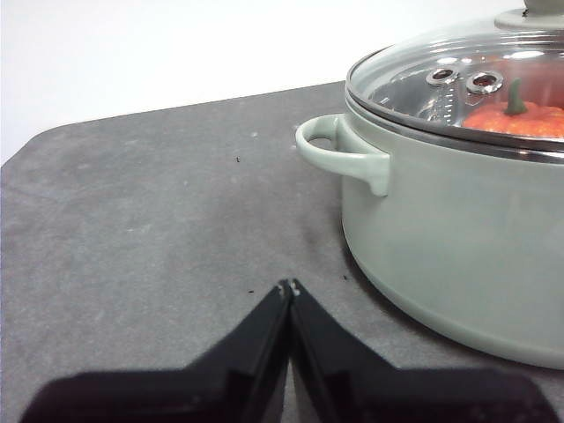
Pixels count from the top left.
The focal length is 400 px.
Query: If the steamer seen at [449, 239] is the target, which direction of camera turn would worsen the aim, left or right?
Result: left
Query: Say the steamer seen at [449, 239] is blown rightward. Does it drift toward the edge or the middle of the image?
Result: the edge
